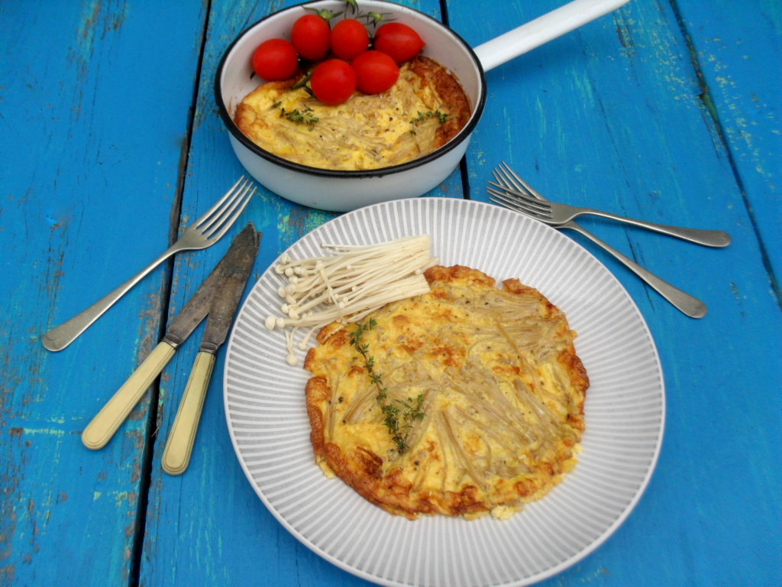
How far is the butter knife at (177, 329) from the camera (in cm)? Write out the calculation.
Opposite edges: (256, 233), (86, 447)
Actual span across the view ≈ 18.7 cm
Apparent span = sqrt((256 - 86)^2 + (447 - 233)^2) = 273 px
Focal length ≈ 790 px
Depth = focal length * actual span / apparent span = 790 * 18.7 / 273 = 54.1 cm
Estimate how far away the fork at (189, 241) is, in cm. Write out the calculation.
Opposite edges: (50, 351), (255, 188)
Actual span across the view ≈ 18.7 cm
Apparent span = sqrt((255 - 50)^2 + (351 - 188)^2) = 262 px
Depth = focal length * actual span / apparent span = 790 * 18.7 / 262 = 56.4 cm
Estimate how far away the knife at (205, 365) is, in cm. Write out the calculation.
Opposite edges: (252, 223), (169, 474)
Actual span across the view ≈ 17.9 cm
Apparent span = sqrt((252 - 169)^2 + (474 - 223)^2) = 264 px
Depth = focal length * actual span / apparent span = 790 * 17.9 / 264 = 53.6 cm
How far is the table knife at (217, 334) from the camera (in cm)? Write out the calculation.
Opposite edges: (252, 222), (170, 475)
Actual span across the view ≈ 18.0 cm
Apparent span = sqrt((252 - 170)^2 + (475 - 222)^2) = 266 px
Depth = focal length * actual span / apparent span = 790 * 18.0 / 266 = 53.5 cm
